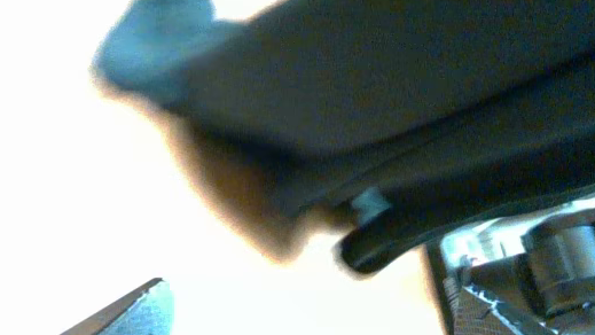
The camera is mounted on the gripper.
Prompt: Could you estimate how far the point at (179, 148) is from the camera? I need it in centimetres.
Response: 27.9 cm.

Prompt: How far into the scene is the point at (145, 31), counting from the camera? I need it in centimetres.
Response: 28.4 cm.

Prompt: Along the viewing direction, how far away is the point at (154, 29)? I need it in centimetres.
Response: 29.1 cm.

Prompt: Which is closer: the point at (34, 115), the point at (92, 6)?
Response: The point at (34, 115).

Prompt: distance camera the point at (227, 304)
I need it in centimetres.
Response: 24.8 cm.

Prompt: What's the camera's distance to the point at (180, 164)? I need it in centimetres.
Response: 27.4 cm.

